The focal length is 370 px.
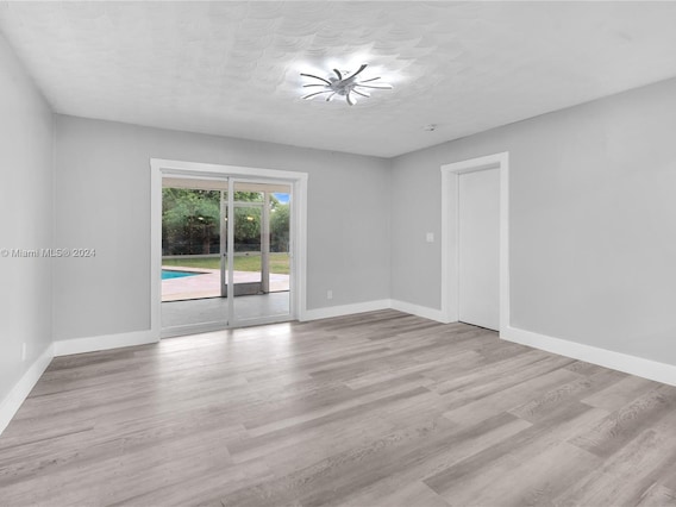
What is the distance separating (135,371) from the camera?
11.3 ft

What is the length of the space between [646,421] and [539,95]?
2.81m

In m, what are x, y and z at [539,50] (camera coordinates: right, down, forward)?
(1.44, -1.45, 2.71)

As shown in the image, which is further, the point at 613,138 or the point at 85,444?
the point at 613,138

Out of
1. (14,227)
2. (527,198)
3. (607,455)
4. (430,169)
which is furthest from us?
(430,169)

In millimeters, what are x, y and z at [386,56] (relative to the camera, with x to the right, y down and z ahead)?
(352, -1462, 2763)

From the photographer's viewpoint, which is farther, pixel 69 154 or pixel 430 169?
pixel 430 169

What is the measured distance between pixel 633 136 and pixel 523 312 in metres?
2.06

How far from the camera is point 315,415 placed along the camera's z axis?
263 cm

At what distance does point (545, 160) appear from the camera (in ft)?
13.5

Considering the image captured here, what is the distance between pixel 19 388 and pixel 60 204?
2.04 m

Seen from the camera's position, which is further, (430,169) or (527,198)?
(430,169)

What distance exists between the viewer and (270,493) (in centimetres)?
184

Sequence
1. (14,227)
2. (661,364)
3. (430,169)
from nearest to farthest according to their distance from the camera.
(14,227) → (661,364) → (430,169)

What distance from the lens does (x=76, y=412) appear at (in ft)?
8.67

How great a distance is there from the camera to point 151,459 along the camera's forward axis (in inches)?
82.2

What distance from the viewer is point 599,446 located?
2314 mm

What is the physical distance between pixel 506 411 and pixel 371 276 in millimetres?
3617

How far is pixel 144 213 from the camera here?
170 inches

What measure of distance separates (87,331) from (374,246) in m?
4.19

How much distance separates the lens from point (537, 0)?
215cm

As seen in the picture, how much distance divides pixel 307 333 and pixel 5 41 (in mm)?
3903

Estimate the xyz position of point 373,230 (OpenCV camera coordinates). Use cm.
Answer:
(58, -39, 623)
